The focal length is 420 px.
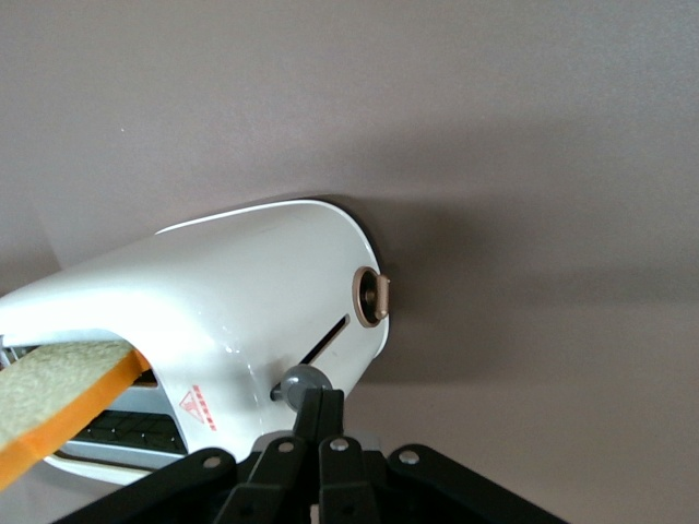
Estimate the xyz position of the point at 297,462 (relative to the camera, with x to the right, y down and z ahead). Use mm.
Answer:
(-14, 50, 105)

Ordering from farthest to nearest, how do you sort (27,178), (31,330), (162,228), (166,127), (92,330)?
(27,178) → (162,228) → (166,127) → (31,330) → (92,330)

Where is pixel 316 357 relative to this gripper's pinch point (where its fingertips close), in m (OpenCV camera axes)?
(-0.010, -0.005, 0.061)

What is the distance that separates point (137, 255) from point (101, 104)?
214 millimetres

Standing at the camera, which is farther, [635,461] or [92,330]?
[635,461]

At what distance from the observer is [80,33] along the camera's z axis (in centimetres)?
34.5

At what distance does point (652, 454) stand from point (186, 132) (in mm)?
411

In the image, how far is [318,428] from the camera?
12.5 centimetres

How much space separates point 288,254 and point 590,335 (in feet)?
0.65

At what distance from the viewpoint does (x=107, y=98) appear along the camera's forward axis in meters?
0.36

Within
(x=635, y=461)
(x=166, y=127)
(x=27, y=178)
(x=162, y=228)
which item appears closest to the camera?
(x=635, y=461)

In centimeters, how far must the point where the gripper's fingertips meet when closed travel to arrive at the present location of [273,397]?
3.8

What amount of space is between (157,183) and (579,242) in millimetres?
334

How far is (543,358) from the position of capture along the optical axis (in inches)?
11.21

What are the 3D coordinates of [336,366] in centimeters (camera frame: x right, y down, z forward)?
(-1.0, 5.6, 23.0)

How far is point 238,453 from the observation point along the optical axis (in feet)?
0.62

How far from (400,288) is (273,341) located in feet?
0.46

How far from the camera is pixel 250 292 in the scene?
193mm

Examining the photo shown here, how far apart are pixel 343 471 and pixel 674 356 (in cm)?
25.0

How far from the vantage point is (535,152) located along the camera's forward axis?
9.63 inches

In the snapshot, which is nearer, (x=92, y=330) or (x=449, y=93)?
(x=92, y=330)

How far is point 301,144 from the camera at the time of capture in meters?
0.30

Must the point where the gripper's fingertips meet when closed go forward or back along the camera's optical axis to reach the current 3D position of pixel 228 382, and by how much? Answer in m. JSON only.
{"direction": "forward", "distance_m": 0.021}

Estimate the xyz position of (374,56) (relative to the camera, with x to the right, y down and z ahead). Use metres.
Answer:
(0.012, -0.129, 0.262)

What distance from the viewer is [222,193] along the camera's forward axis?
0.34m

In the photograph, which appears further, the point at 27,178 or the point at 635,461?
the point at 27,178

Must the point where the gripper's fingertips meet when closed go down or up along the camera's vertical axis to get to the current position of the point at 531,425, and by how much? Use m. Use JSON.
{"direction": "down", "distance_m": 0.065}
